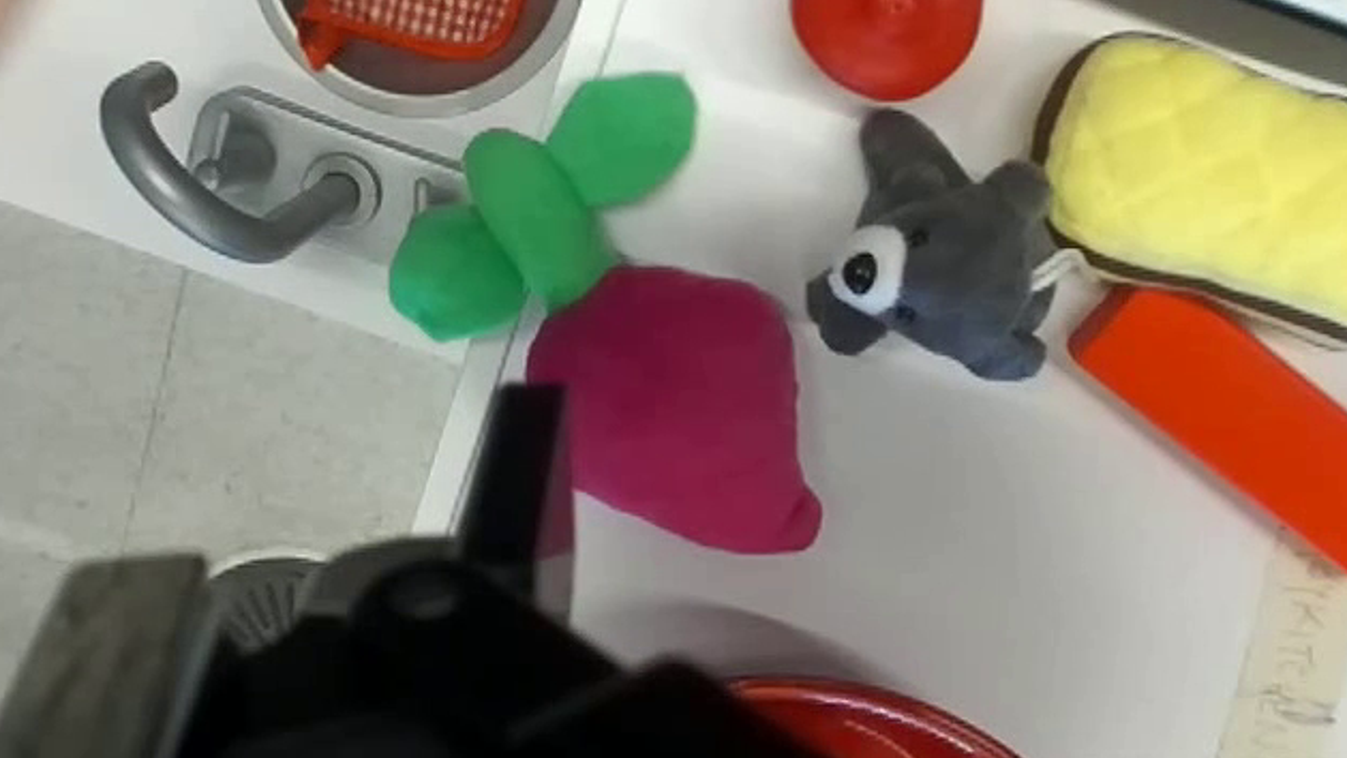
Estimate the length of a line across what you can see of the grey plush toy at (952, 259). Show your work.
Actual size ≈ 4.1 cm
Endpoints: (859, 229), (1052, 292)
Apparent size = √((1052 - 859)² + (292 - 229)²) = 203 px
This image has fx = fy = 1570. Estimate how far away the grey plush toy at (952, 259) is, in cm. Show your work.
Depth = focal length · actual size / apparent size = 1570 · 4.1 / 203 = 31.7 cm
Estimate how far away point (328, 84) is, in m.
0.763
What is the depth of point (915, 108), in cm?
36.0
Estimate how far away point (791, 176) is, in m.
0.365
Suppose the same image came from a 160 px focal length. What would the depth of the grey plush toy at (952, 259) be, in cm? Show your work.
Depth = focal length · actual size / apparent size = 160 · 4.1 / 203 = 3.2 cm
